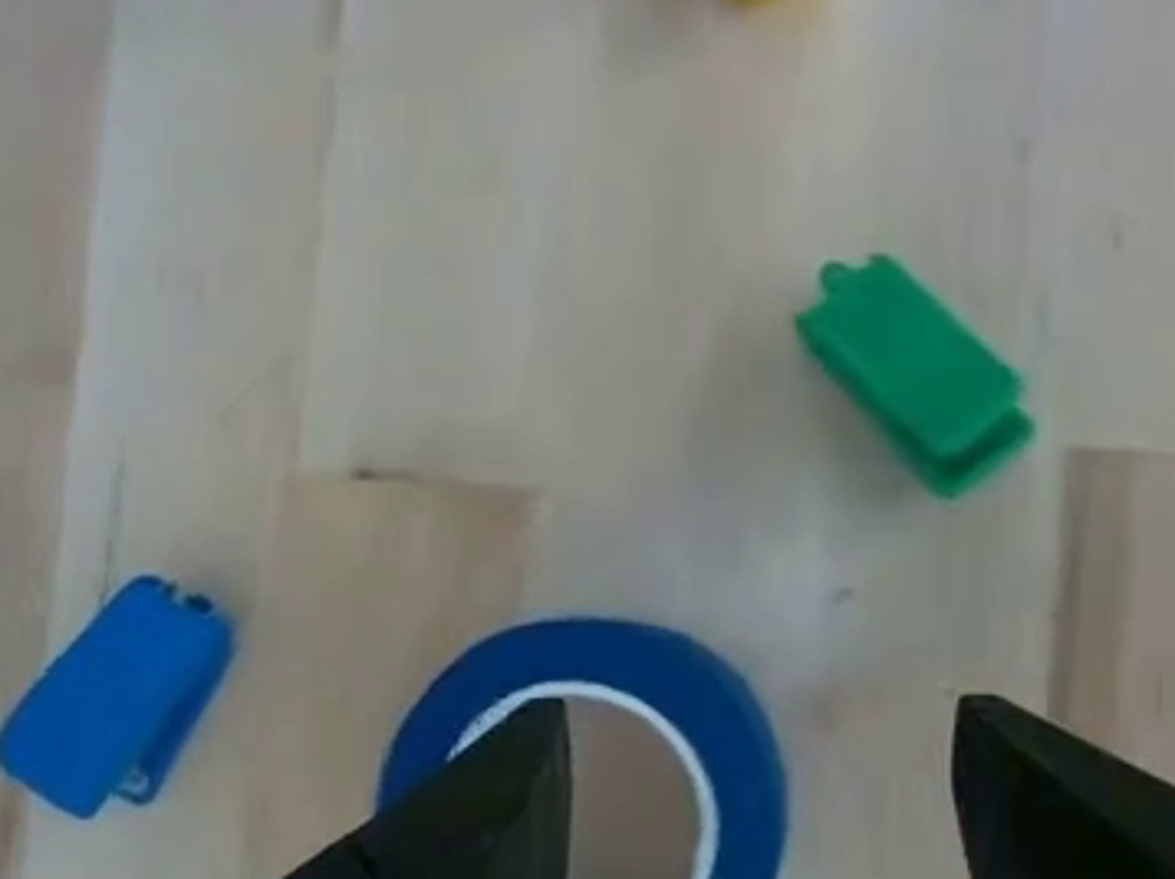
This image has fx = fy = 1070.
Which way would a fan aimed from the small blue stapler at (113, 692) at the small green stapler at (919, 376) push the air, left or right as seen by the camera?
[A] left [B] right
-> [B]
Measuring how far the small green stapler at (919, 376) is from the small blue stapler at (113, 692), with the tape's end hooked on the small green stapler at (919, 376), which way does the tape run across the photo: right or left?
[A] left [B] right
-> [A]
